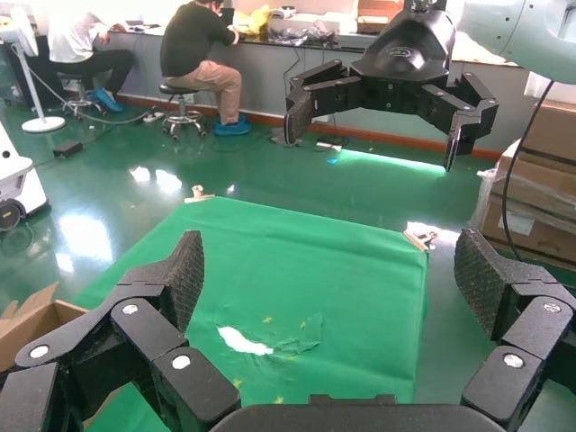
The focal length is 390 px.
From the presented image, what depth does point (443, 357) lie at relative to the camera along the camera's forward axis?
1528 mm

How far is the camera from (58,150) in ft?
10.165

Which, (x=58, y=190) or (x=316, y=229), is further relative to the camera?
(x=58, y=190)

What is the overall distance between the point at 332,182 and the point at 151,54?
7.625ft

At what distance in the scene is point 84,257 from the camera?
204.7 cm

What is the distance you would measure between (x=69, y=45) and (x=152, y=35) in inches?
30.20

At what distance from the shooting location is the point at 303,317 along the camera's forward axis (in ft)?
2.164

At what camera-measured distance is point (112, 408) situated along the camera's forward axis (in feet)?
1.708

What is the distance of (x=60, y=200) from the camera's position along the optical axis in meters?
2.530

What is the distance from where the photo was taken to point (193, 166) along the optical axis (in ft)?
9.693

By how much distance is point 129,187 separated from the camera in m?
2.692

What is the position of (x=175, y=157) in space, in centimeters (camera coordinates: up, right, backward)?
(45.9, -87.6, -309.7)

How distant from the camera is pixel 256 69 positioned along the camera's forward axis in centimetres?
355.5

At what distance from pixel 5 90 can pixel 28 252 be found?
2957mm

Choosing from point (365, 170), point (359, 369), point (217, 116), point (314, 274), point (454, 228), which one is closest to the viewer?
point (359, 369)

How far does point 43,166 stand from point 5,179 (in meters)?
0.916

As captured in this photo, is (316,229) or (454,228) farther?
(454,228)

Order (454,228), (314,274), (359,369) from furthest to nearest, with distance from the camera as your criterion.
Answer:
(454,228)
(314,274)
(359,369)

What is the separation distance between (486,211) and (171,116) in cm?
281.5

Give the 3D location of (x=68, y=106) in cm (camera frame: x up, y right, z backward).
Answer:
(109.2, -218.3, -400.0)

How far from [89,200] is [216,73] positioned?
4.715 feet

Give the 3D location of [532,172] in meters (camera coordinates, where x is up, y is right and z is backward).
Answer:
(0.203, 1.137, -1.761)

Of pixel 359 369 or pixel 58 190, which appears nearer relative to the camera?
pixel 359 369
